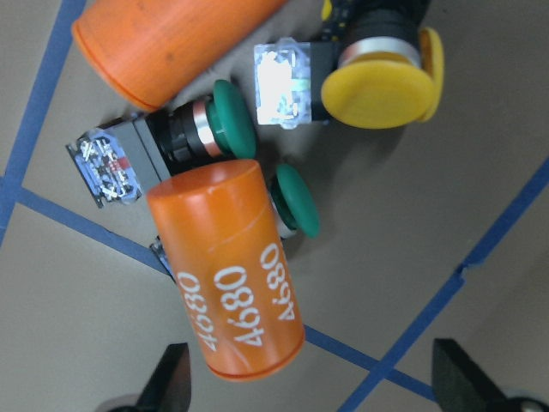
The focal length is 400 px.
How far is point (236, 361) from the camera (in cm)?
15.3
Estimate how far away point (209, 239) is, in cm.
13.7
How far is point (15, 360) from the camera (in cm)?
25.8
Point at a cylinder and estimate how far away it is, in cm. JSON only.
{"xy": [212, 212], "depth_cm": 13.4}
